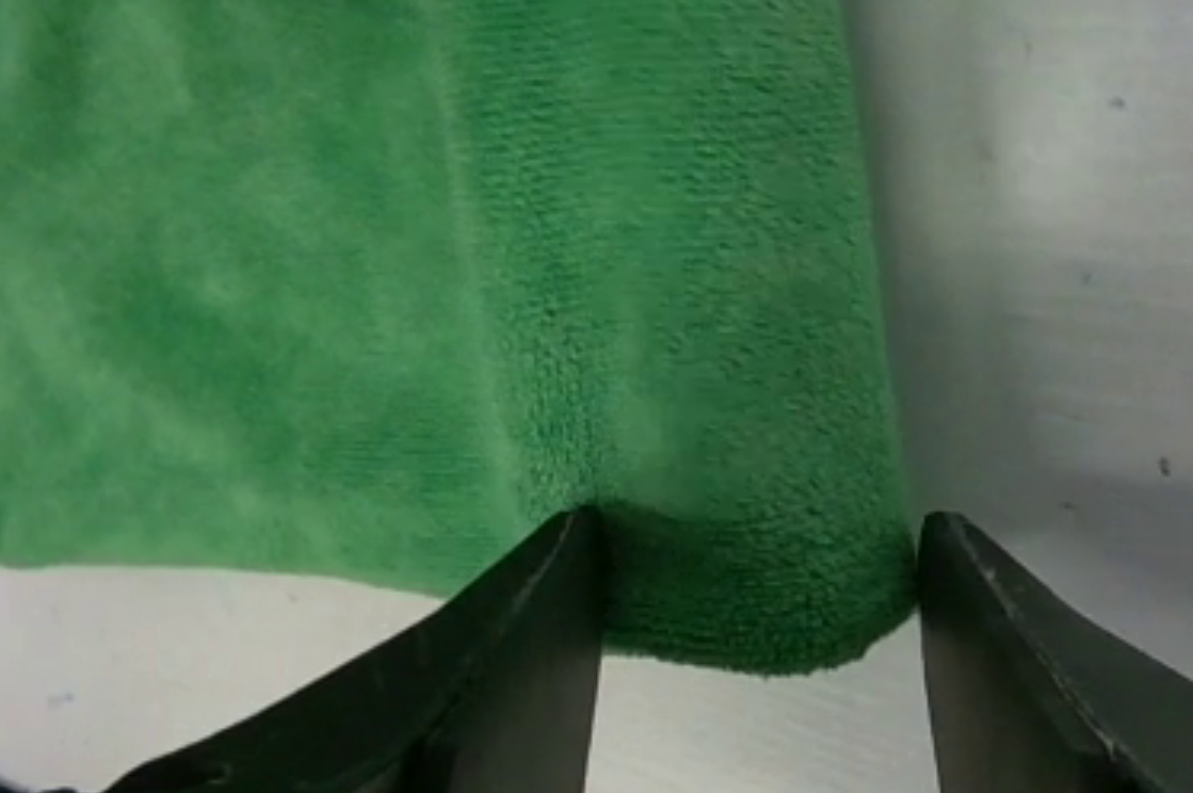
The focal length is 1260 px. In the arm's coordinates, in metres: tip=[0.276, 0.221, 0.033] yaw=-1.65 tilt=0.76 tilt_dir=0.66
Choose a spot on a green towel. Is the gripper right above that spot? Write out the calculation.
Green towel: at (337, 171)
Spot straight below the gripper: (759, 542)
Error right in the picture ~ -0.090 m
Error up in the picture ~ 0.034 m
Picture right, in the arm's axes = (cos(yaw), sin(yaw)) = (cos(-1.65), sin(-1.65)) = (-0.079, -0.997)
Picture up, in the arm's axes = (-sin(yaw), cos(yaw)) = (0.997, -0.079)
Move = error right * picture right + error up * picture up = -0.090 * (-0.079, -0.997) + 0.034 * (0.997, -0.079) = (0.041, 0.087) m
Target = tip + move = (0.276, 0.221) + (0.041, 0.087) = (0.317, 0.308) m
Length of the move = sqrt(0.041**2 + 0.087**2) = 0.096 m
Lined up (within 0.02 m)? 0.096 >= 0.02, so no
